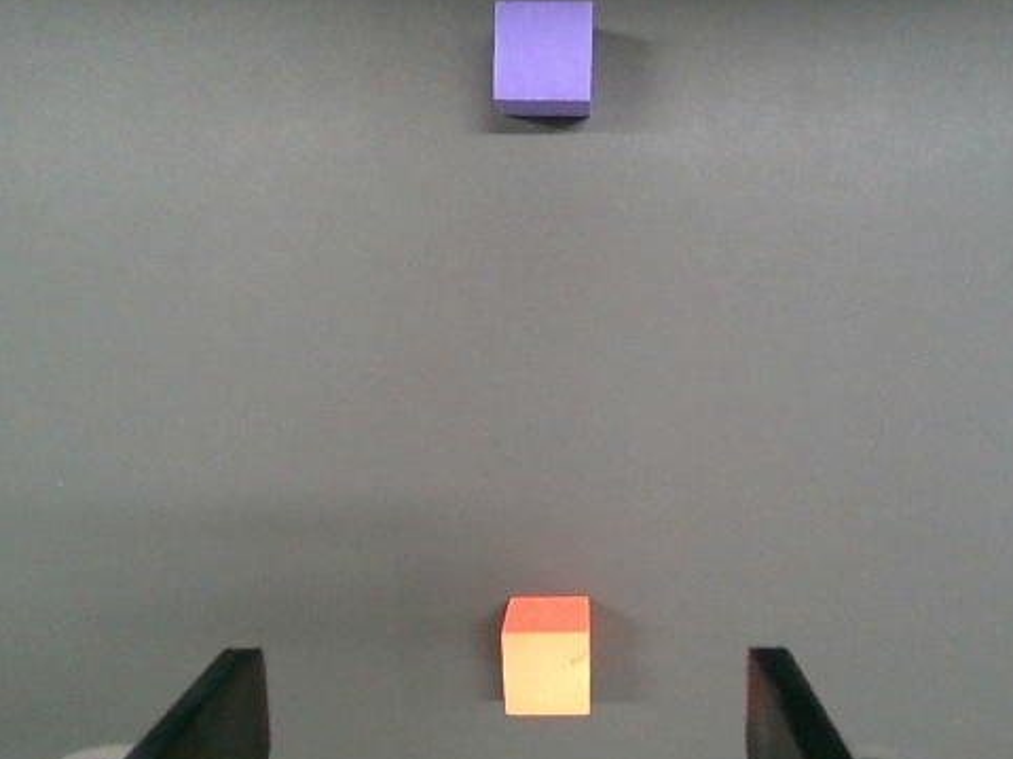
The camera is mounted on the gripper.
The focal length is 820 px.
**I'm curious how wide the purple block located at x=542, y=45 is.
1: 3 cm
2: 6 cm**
2

